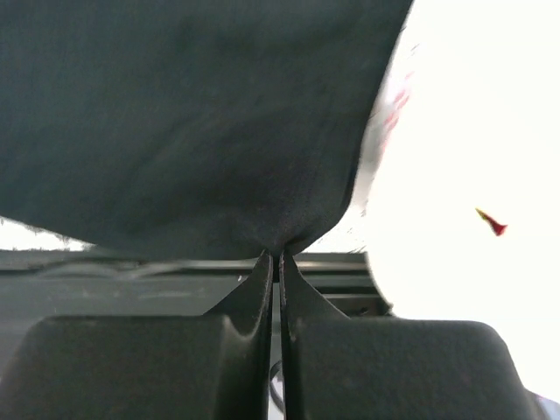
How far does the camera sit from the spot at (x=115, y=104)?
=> The depth is 19.3 centimetres.
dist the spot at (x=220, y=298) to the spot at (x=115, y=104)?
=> It comes to 15.1 centimetres.
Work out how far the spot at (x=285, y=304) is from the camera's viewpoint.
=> About 8.8 centimetres from the camera.
